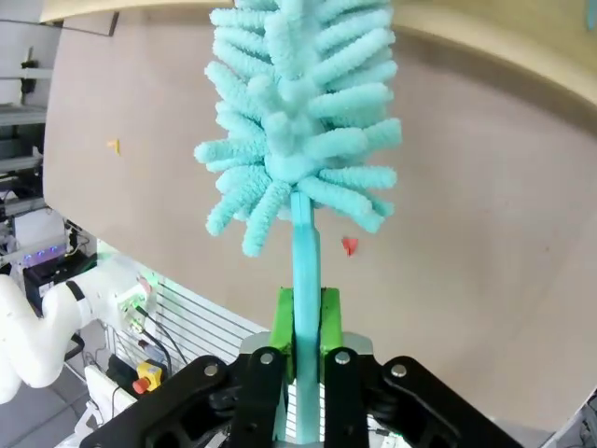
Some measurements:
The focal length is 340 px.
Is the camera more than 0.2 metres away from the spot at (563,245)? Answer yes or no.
Yes.
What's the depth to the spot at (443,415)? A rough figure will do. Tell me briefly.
0.08 metres from the camera.
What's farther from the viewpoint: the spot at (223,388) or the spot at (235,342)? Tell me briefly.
The spot at (235,342), I'd say.
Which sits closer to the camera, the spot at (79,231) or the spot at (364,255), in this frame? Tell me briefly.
Pretty sure it's the spot at (364,255).
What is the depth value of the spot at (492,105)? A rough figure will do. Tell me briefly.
About 0.32 metres from the camera.
